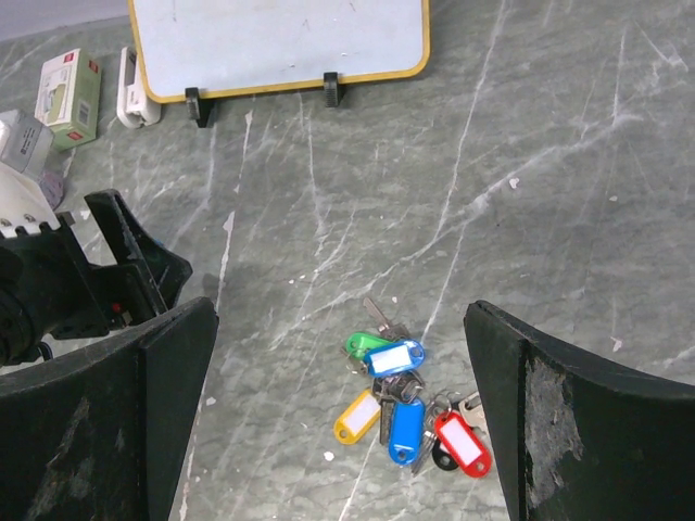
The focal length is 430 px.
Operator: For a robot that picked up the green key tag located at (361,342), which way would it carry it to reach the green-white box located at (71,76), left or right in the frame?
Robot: left
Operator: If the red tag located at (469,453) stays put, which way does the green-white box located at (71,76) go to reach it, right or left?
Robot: right
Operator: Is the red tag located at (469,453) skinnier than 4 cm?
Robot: yes
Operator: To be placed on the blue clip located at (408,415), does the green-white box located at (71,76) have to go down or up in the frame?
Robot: down
